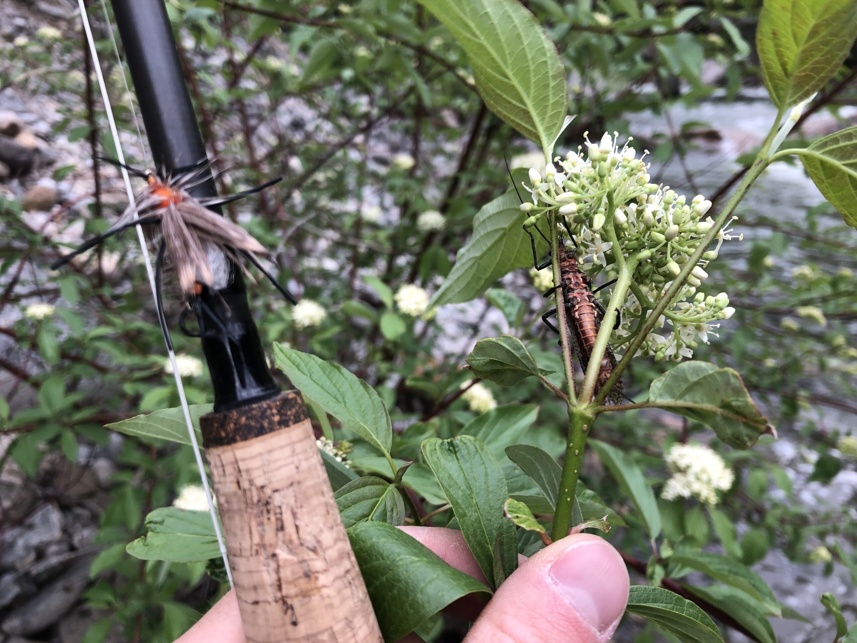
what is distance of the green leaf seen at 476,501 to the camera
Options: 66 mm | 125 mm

125 mm

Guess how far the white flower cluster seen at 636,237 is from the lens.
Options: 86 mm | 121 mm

121 mm

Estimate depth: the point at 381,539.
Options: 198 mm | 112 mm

112 mm

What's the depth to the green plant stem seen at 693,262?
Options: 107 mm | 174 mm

107 mm

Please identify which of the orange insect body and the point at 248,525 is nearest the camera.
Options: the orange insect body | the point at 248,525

the point at 248,525

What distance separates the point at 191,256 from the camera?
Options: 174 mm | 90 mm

90 mm

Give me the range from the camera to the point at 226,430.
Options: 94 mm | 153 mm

94 mm

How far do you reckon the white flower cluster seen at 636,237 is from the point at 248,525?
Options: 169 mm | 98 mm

98 mm

